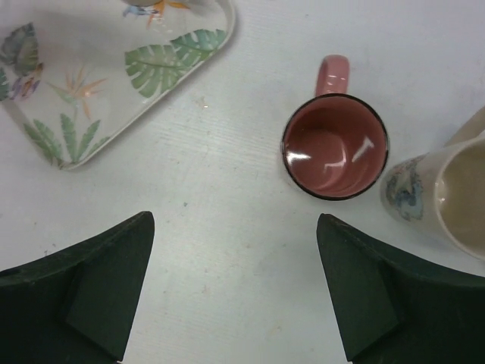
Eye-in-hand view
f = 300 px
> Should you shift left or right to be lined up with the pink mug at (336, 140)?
right
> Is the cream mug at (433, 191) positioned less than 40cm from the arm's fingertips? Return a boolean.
true
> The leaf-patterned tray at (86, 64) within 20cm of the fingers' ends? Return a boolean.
false
